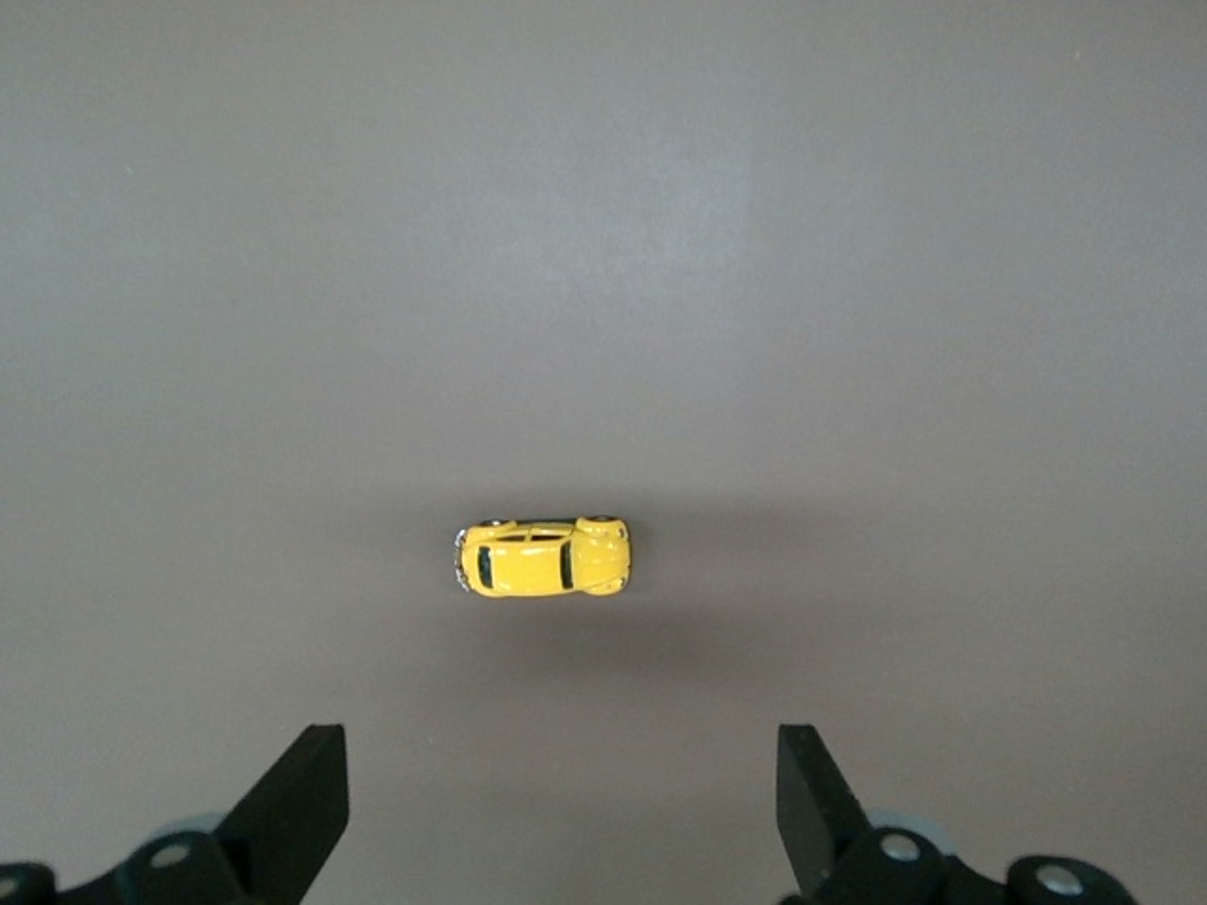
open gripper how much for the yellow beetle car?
0.046 m
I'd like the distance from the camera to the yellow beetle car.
0.436 m
